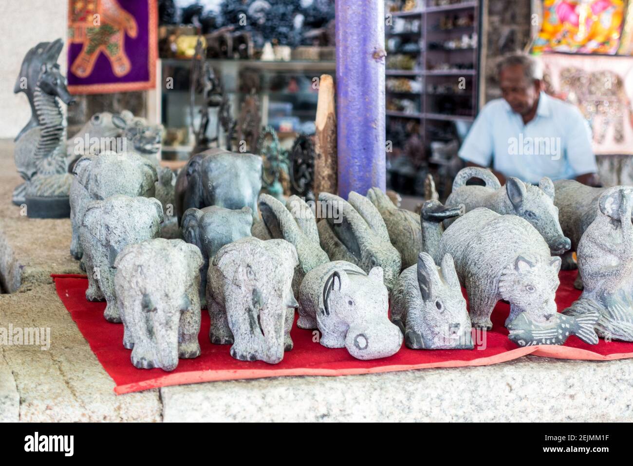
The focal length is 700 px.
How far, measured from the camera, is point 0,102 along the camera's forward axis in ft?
16.0

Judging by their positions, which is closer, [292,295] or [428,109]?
[292,295]

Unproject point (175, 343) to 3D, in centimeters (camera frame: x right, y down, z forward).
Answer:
(-33, 26, 164)

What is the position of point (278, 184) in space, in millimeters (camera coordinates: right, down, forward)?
(-223, -289, 4117)

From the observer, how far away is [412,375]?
1.70 metres

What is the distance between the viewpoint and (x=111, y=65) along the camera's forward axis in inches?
227

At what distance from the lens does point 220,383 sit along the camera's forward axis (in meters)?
1.62

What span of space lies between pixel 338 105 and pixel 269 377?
4.75 ft

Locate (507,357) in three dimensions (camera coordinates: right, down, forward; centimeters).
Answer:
(49, 32, 177)

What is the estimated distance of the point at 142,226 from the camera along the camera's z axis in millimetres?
1867

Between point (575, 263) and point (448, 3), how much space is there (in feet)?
18.8

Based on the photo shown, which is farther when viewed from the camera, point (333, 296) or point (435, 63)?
point (435, 63)

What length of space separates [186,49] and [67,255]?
3.45m

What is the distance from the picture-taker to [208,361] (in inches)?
67.2

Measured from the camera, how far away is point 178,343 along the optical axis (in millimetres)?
1718

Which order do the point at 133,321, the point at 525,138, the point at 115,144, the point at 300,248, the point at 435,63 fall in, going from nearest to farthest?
1. the point at 133,321
2. the point at 300,248
3. the point at 115,144
4. the point at 525,138
5. the point at 435,63

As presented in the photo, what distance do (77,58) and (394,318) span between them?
15.0ft

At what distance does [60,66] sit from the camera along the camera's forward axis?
135 inches

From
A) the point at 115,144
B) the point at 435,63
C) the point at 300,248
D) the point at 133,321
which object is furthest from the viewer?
the point at 435,63

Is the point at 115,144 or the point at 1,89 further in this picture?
the point at 1,89

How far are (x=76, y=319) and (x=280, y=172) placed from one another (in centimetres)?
240

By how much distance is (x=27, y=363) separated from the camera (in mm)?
1719

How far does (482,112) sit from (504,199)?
7.86 feet
